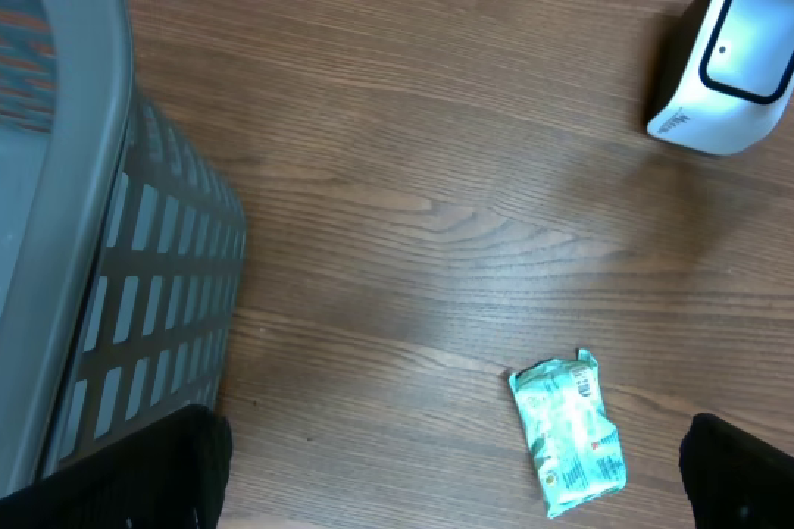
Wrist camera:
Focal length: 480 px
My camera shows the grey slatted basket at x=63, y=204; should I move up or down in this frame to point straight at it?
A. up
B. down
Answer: A.
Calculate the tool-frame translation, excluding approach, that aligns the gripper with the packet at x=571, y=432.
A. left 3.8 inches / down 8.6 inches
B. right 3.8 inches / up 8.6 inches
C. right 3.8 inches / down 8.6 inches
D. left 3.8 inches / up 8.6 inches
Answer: C.
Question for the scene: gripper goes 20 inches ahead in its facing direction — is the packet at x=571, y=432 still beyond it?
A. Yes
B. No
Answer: B.
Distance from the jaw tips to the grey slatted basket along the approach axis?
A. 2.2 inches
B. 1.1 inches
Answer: A.
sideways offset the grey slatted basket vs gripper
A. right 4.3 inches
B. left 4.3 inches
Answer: B.
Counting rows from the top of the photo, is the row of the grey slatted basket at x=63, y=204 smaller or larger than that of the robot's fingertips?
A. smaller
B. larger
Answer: A.
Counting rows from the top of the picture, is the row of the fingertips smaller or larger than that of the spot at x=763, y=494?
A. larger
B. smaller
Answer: B.
